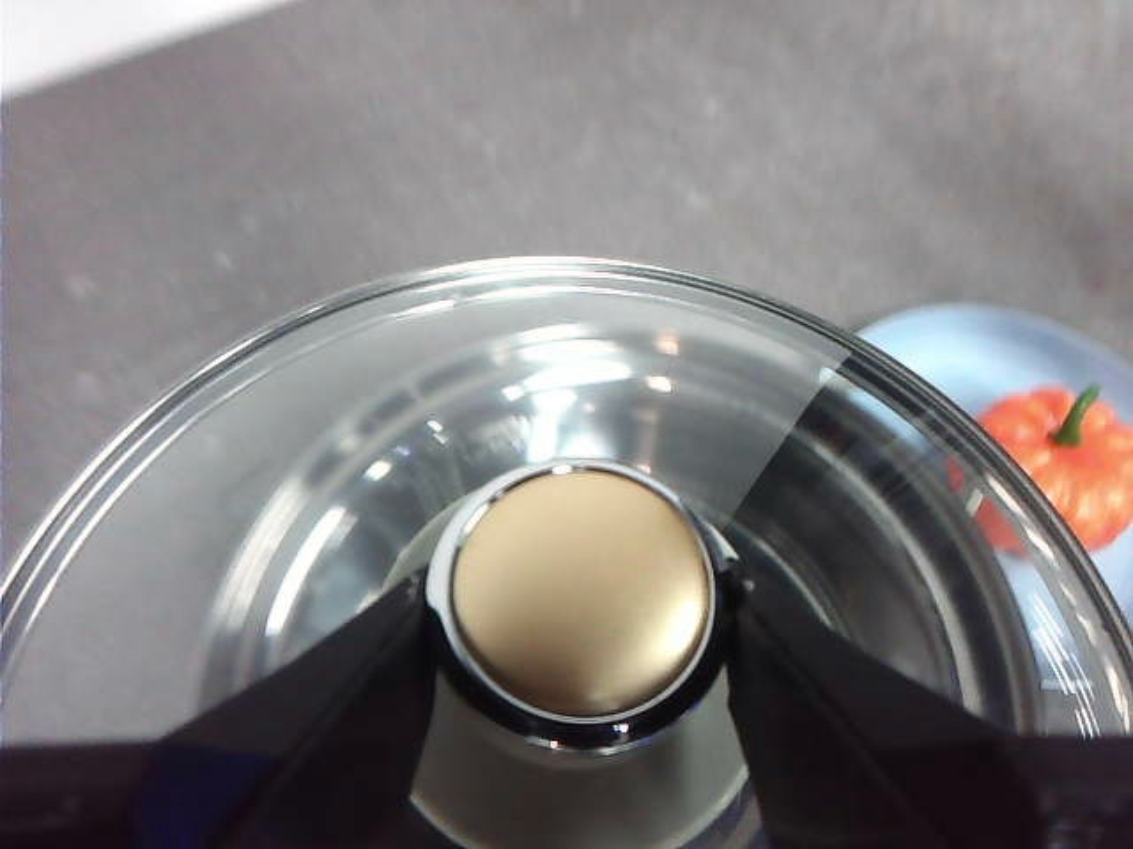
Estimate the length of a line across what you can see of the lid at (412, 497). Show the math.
Physical size ≈ 19.5 cm
Edge pixels: (64, 499), (1037, 496)
Size in pixels = √((1037 − 64)² + (499 − 496)²) = 973 px
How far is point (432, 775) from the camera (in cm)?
11.4
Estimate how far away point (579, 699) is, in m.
0.10
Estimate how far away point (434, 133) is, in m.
0.55
